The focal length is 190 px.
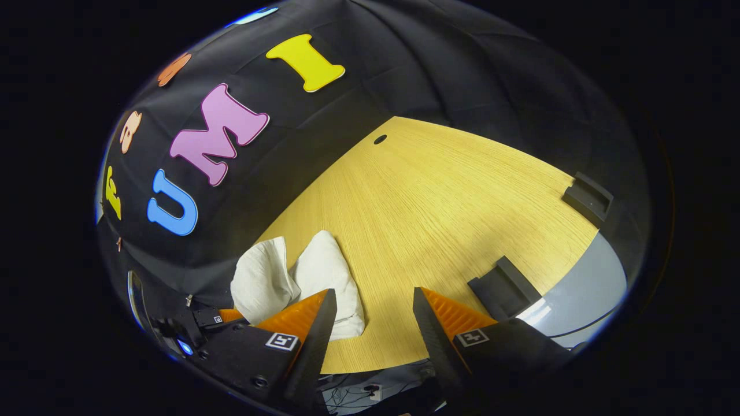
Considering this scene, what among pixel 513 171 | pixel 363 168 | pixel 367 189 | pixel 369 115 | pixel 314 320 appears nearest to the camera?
pixel 314 320

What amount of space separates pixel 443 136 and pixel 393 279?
36.7 cm

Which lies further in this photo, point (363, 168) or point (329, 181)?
point (329, 181)

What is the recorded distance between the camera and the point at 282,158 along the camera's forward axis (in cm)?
60.3

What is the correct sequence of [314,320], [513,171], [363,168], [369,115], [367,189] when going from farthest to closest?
[369,115], [363,168], [367,189], [513,171], [314,320]

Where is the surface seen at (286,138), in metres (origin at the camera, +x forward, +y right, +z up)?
(0.559, -0.304, 0.301)

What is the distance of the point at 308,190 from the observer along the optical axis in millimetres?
722

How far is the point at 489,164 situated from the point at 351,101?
1.814 feet

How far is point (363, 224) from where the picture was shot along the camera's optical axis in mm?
362

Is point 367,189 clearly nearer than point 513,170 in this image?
No

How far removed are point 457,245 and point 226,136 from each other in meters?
0.733

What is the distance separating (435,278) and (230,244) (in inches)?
38.57

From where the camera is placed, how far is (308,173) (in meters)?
0.703

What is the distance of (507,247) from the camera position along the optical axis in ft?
0.546

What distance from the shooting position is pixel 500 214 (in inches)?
7.69

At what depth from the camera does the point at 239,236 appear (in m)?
0.738

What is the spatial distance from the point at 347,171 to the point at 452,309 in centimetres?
54.7

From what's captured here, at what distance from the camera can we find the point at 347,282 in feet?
0.885

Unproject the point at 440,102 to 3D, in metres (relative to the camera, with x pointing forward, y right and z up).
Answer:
(0.558, 0.269, 0.490)

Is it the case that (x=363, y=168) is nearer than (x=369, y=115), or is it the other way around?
(x=363, y=168)

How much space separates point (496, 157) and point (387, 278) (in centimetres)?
28.6

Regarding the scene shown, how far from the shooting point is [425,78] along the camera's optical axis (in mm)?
488

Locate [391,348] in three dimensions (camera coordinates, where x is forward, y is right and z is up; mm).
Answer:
(170, 25, -193)
